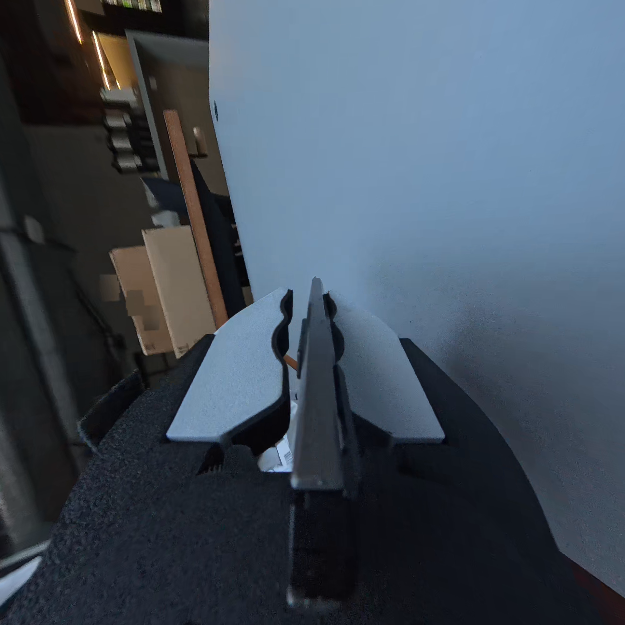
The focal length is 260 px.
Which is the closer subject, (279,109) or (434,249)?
(434,249)

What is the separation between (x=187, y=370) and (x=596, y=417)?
0.414 feet

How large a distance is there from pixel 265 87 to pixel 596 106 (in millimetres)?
301

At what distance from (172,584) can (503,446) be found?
7.0 centimetres

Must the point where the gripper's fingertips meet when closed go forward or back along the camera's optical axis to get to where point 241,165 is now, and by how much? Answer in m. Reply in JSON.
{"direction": "forward", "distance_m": 0.326}

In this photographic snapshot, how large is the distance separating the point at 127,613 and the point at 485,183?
13.9 cm

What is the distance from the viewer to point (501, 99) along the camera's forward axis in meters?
0.086

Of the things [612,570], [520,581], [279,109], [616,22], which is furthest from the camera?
[279,109]

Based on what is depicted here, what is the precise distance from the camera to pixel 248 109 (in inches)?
13.78

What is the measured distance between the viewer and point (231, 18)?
329mm

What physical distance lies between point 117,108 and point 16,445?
4229 millimetres

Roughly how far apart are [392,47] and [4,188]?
166.97 inches

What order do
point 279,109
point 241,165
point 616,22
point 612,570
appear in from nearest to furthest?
point 616,22, point 612,570, point 279,109, point 241,165

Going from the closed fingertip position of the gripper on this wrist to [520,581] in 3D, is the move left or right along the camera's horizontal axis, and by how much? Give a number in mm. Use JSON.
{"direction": "right", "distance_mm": 33}

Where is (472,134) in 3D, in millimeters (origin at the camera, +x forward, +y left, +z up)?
(97, -59, 66)

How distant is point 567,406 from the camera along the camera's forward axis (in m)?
0.088

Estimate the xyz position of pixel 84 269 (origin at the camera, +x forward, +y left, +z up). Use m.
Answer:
(3.951, 3.441, 0.645)

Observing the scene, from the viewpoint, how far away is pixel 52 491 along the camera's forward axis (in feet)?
7.767

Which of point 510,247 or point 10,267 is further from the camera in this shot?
point 10,267

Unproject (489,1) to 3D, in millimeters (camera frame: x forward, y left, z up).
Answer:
(84, -57, 100)

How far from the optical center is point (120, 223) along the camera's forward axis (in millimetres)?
4280

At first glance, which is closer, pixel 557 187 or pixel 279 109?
pixel 557 187

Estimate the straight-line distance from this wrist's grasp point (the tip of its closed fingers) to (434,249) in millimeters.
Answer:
65

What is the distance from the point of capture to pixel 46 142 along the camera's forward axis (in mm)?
4371

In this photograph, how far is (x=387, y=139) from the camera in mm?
136

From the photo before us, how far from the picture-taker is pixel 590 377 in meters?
0.080

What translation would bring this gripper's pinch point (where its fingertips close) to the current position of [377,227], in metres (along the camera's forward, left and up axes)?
(0.015, -0.041, 0.042)
